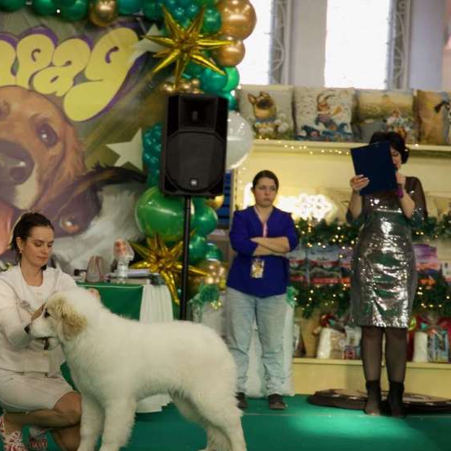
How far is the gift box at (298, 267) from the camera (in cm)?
807.8
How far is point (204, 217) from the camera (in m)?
7.852
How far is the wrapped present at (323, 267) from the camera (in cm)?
807.8
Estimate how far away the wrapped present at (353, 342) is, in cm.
803.1
